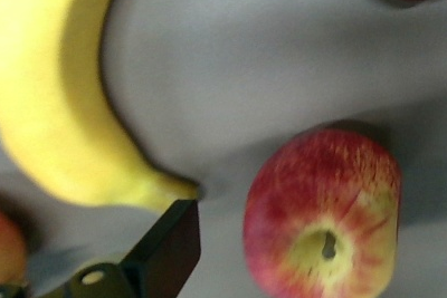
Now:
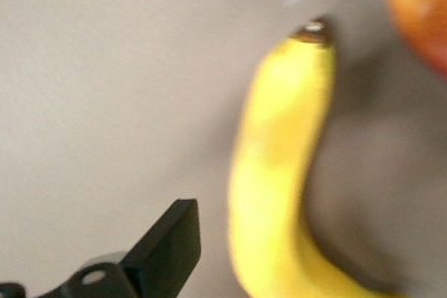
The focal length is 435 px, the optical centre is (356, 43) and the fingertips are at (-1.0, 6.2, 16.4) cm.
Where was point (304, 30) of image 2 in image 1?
out of view
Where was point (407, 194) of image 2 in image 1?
[228, 58]
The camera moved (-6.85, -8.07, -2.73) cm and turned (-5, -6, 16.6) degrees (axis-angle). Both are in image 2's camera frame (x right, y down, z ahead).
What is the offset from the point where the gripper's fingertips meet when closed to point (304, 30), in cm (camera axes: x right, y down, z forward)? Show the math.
Same point in image 1: out of view, so can't triangulate
Estimated depth ≈ 19.6 cm
Right of the camera = (x - centre x) × depth / focal length = (304 - 356) × 19.6 / 435 = -2.3 cm
Down from the camera = (y - centre y) × depth / focal length = (30 - 43) × 19.6 / 435 = -0.6 cm
From the fingertips = (right, down, depth) - fingertips = (-2.3, -0.6, 19.6) - (-1.0, 6.2, 16.4) = (-1.3, -6.8, 3.2) cm
Would the fingertips close on that exact spot? no
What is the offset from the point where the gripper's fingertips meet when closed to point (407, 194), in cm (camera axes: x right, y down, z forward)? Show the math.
Same point in image 1: (228, 58)
Lens distortion: small
Without the rotation = (228, 58) rotated by (5, 6, -16.6) degrees = (280, 49)
Parallax in y = 49 - 194 = -145 px
Pixels from centre = 49 - 43 = 6 px
Depth = (focal length × move down - pixels from centre × move ahead) / parallax = (435 × (-8.07) - 6 × (-2.73)) / (-145) = (-3510.45 - (-16.38)) / (-145) = -3494.07 / (-145) = 24.1 cm
Right of the camera = (x - centre x) × depth / focal length = (407 - 356) × 24.1 / 435 = 2.8 cm
Down from the camera = (y - centre y) × depth / focal length = (194 - 43) × 24.1 / 435 = 8.4 cm
From the fingertips = (right, down, depth) - fingertips = (2.8, 8.4, 24.1) - (-1.0, 6.2, 16.4) = (3.8, 2.2, 7.7) cm
Would the fingertips close on that exact spot? no
